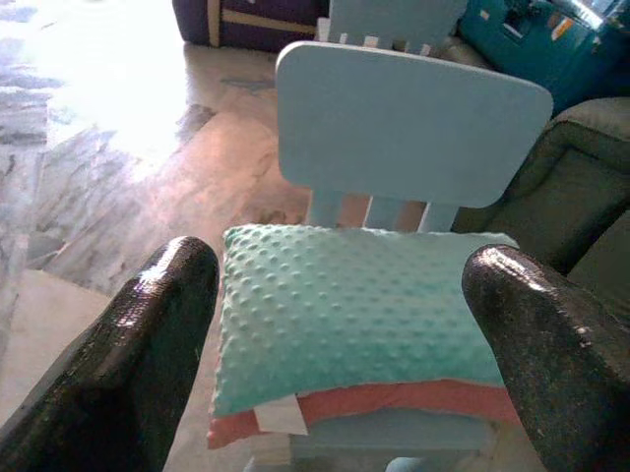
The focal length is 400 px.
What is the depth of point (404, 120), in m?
0.529
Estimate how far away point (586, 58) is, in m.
0.805
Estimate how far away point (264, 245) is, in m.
0.509
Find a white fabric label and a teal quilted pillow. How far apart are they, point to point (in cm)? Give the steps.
White fabric label: pixel (279, 415), depth ≈ 42.7 cm
Teal quilted pillow: pixel (329, 309), depth ≈ 43.7 cm
Offset across the image ≈ 12.4 cm
Depth offset = 43.7 - 42.7 = 1.0 cm
Straight-line distance = √(offset across the image² + depth offset²) = √(12.4² + 1.0²) = 12.4 cm
